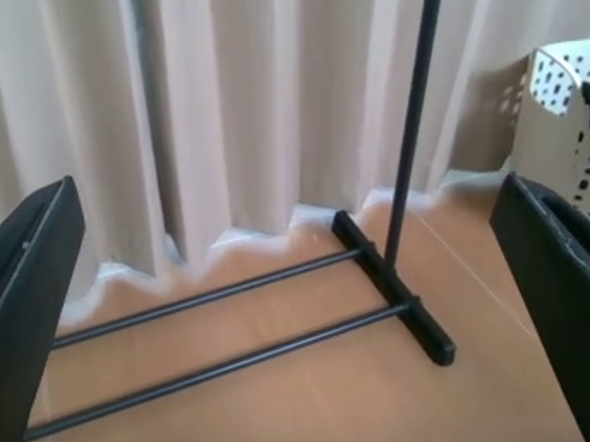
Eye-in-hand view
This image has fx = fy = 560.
Tell me which of pixel (501,156) and pixel (321,310) sits nearer to the lens.
pixel (321,310)

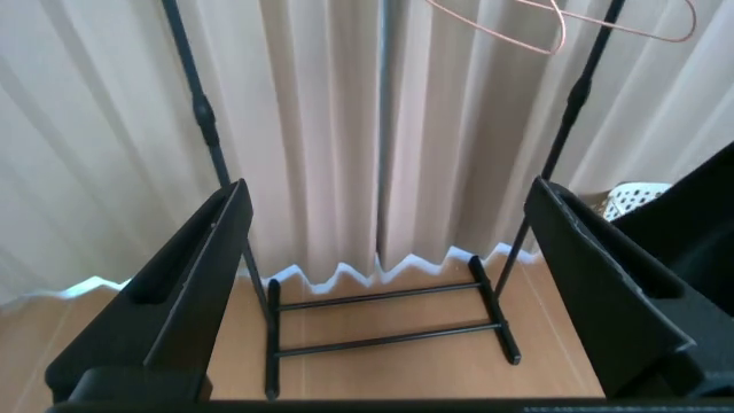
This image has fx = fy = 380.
Tell me which of pixel (279,216) and pixel (466,44) sits nearer to the lens.
pixel (466,44)

